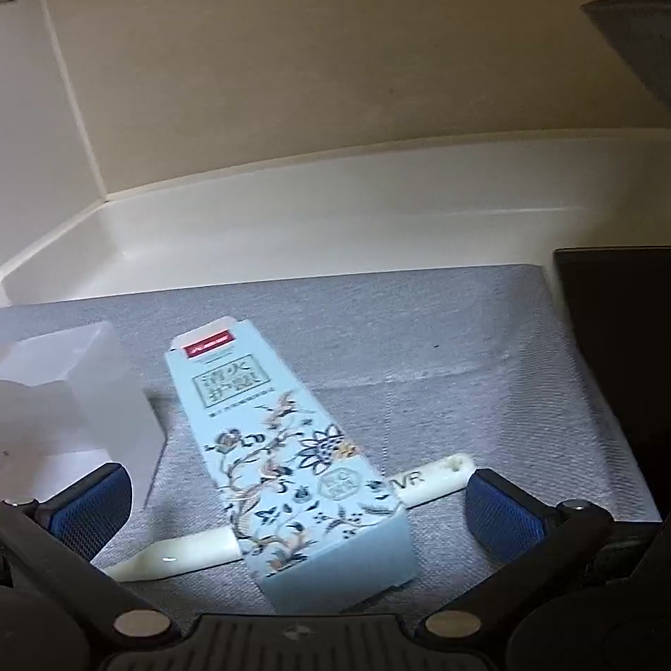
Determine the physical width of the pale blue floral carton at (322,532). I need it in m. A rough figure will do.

About 0.04m

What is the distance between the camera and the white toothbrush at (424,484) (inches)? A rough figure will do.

About 6in

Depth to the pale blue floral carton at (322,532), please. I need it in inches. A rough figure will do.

About 4in

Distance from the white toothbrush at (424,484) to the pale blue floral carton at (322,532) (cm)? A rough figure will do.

About 5cm

